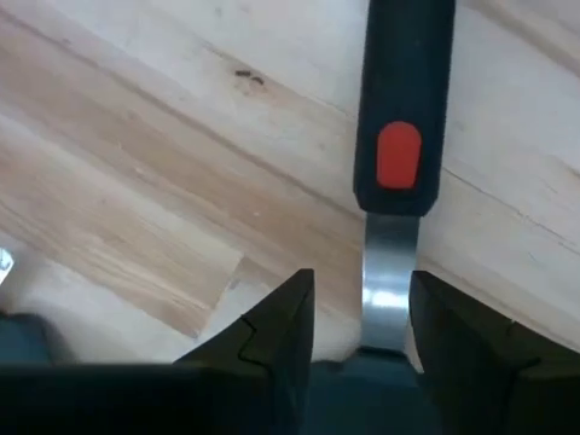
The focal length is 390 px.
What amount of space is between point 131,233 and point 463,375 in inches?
5.19

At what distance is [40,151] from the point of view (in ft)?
0.521

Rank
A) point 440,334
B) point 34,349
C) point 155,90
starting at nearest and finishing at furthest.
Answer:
point 440,334 → point 155,90 → point 34,349

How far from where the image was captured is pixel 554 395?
0.045m

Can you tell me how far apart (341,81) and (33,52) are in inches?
4.42

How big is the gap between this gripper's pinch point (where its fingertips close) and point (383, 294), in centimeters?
2.9

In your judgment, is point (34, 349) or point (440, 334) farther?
point (34, 349)

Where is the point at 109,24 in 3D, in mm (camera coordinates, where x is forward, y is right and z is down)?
(143, -63, -67)

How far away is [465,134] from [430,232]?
36 millimetres

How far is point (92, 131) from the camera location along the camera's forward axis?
0.502ft

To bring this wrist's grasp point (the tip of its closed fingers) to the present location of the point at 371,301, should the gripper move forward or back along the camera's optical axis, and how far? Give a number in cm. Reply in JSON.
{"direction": "forward", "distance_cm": 2.8}

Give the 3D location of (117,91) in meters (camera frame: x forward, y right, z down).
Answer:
(0.148, -0.062, -0.046)

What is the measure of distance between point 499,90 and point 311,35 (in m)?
0.065

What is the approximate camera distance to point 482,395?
0.206 ft

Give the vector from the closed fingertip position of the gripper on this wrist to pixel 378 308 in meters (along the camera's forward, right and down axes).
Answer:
(0.029, 0.011, 0.013)

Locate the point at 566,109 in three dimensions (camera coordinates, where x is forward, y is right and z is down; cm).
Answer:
(12.1, 9.1, -3.6)

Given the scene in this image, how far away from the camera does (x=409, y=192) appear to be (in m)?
0.113

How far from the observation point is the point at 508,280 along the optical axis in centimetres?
13.6

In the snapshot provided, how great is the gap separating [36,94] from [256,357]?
5.67 inches

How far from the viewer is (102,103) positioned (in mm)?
150

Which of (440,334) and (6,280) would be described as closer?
(440,334)

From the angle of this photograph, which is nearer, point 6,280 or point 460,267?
point 460,267

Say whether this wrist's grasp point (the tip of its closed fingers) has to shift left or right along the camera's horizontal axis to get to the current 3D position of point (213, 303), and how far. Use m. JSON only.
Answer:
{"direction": "left", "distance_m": 0.051}

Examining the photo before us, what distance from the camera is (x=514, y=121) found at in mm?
125

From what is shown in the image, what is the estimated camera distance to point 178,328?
16.5cm

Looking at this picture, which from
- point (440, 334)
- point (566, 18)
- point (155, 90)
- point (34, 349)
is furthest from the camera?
point (34, 349)

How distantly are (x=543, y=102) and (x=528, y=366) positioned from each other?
10.3 centimetres
